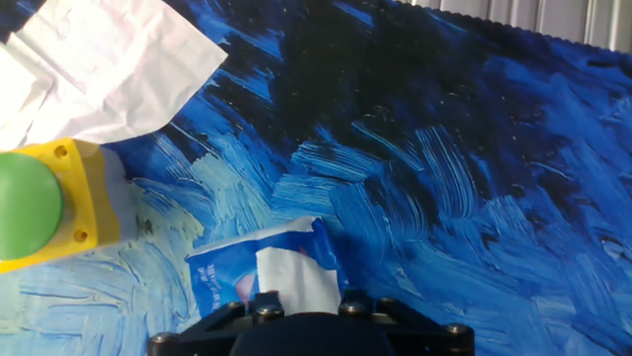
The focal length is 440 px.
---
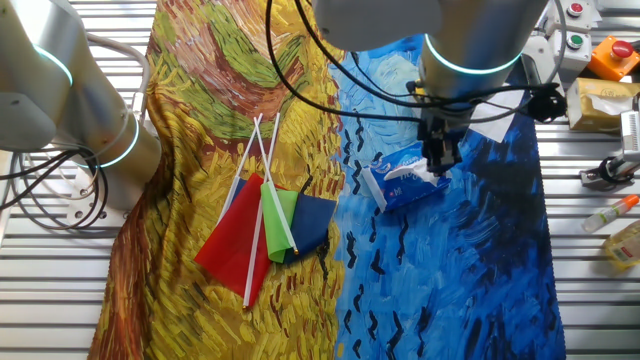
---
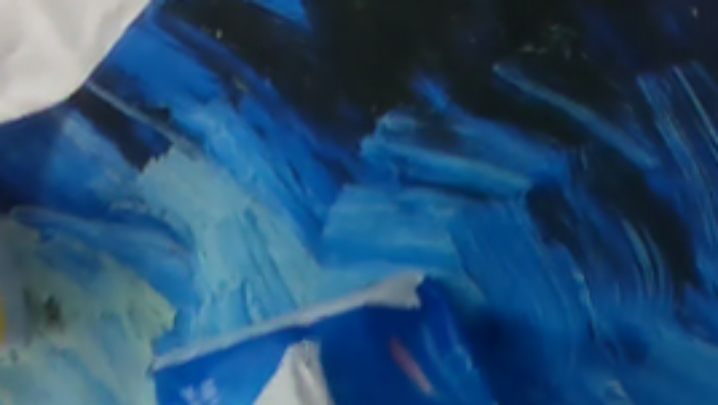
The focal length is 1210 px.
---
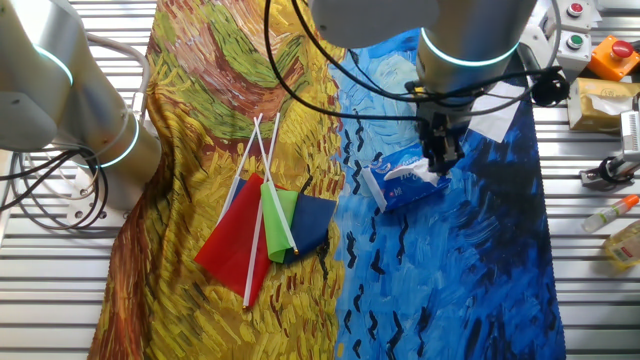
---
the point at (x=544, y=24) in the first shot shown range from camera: 35.3 cm
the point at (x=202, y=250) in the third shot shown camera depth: 40.8 cm
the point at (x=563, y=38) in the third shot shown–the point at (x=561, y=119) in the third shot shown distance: 2.8 cm
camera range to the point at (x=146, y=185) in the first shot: 33.6 cm
